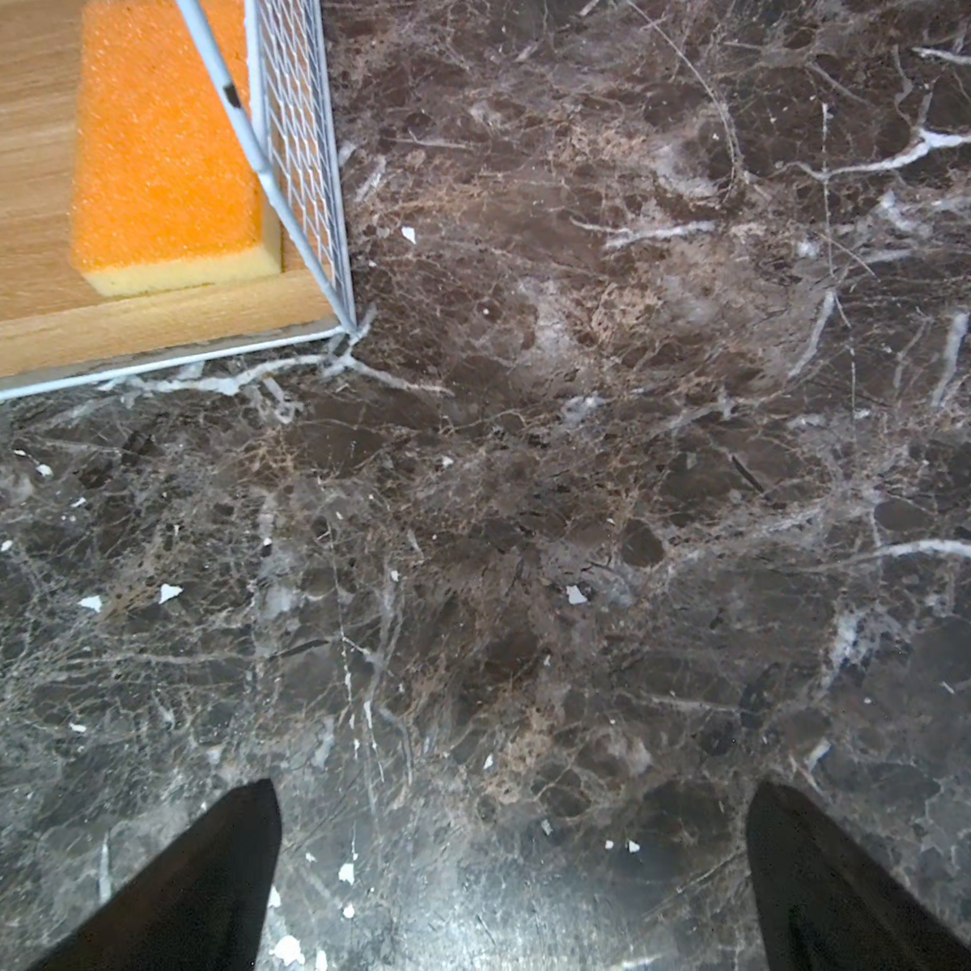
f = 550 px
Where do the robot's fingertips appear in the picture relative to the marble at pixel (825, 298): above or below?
In the picture, the robot's fingertips are below the marble at pixel (825, 298).

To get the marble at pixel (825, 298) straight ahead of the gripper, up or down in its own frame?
In the end effector's frame, pointing straight at the marble at pixel (825, 298) requires the gripper to move up.

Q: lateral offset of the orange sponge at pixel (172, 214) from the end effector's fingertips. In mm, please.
119 mm left to line up with the orange sponge at pixel (172, 214).

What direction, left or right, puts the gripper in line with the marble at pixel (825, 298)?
Easy: right.

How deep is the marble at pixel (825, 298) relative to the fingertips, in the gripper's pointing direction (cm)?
Approx. 17.5 cm.

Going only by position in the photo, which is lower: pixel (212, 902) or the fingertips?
Pixel (212, 902) is lower in the photo.

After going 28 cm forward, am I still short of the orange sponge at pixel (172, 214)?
no

